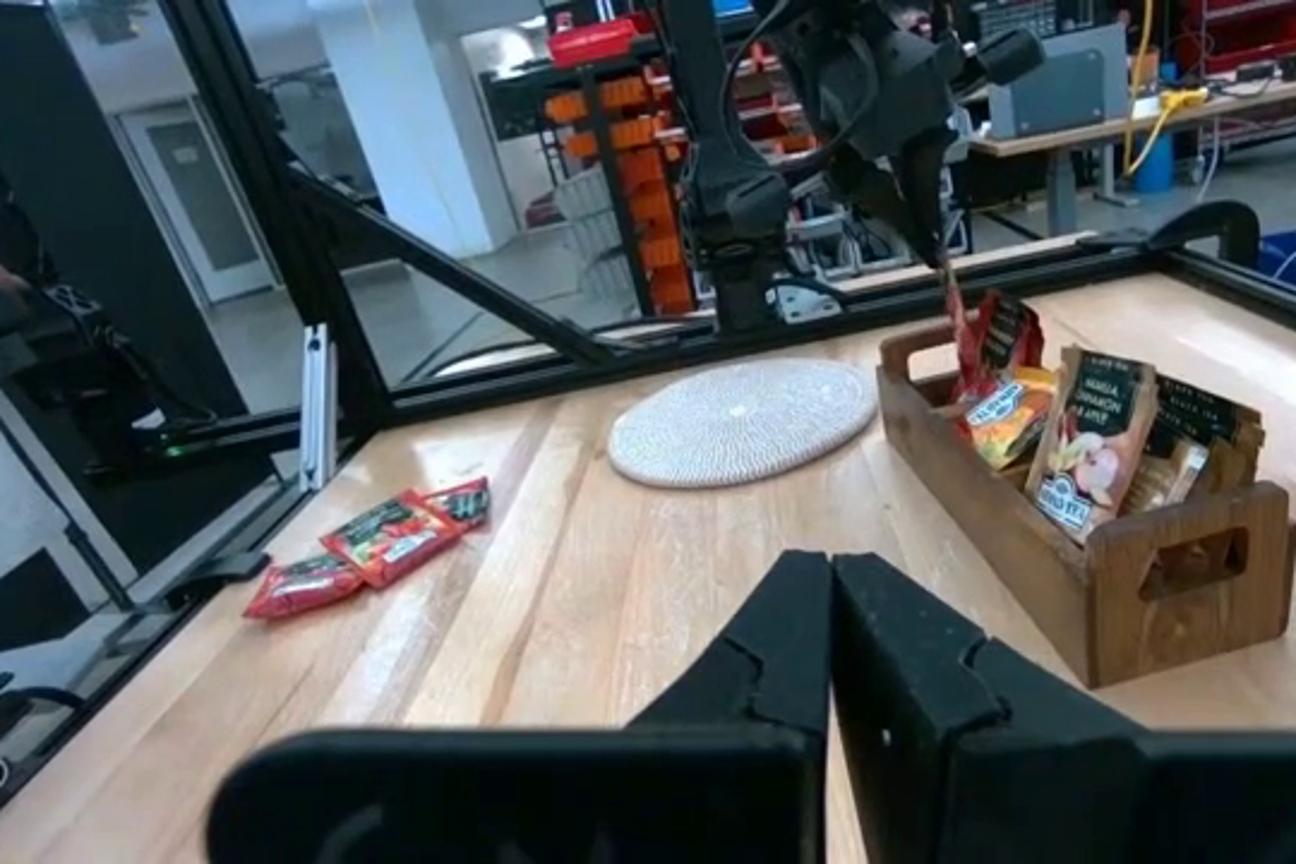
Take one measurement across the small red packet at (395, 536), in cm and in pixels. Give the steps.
Physical span ≈ 6.0 cm
Edges: (351, 563), (438, 511)
Span in the image = √((438 − 351)² + (563 − 511)²) = 101 px
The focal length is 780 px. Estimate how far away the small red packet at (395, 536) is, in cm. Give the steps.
Depth = focal length × physical span / span in the image = 780 × 6.0 / 101 = 46.3 cm
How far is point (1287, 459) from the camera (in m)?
0.395
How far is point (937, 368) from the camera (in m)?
0.588
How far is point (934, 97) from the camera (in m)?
0.372
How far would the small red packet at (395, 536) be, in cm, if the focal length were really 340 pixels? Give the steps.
Depth = focal length × physical span / span in the image = 340 × 6.0 / 101 = 20.2 cm
